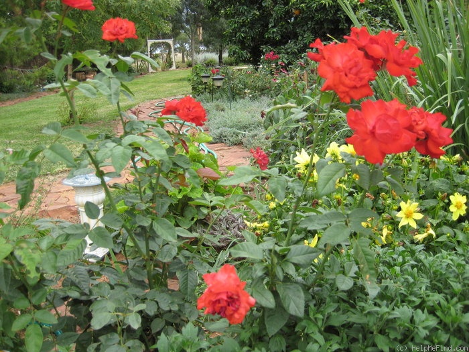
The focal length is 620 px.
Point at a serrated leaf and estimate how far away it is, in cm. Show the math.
Location: (302, 255)
Edges: (285, 257), (320, 253)
Size in pixels = √((320 - 285)² + (257 - 253)²) = 35 px
Real size ≈ 5.5 cm
Distance = focal length · real size / size in pixels = 620 · 5.5 / 35 = 97.4 cm
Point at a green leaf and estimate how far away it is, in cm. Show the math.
Location: (366, 265)
Edges: (359, 239), (374, 297)
Size in pixels = √((374 - 359)² + (297 - 239)²) = 60 px
Real size ≈ 8.9 cm
Distance = focal length · real size / size in pixels = 620 · 8.9 / 60 = 92.0 cm
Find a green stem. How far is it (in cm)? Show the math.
Location: (307, 173)
Edges: (286, 245), (333, 99)
Size in pixels = √((333 - 286)² + (245 - 99)²) = 153 px
Real size ≈ 24.1 cm
Distance = focal length · real size / size in pixels = 620 · 24.1 / 153 = 97.7 cm
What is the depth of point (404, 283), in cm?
105.8
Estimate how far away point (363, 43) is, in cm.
90.3
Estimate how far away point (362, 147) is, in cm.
83.7
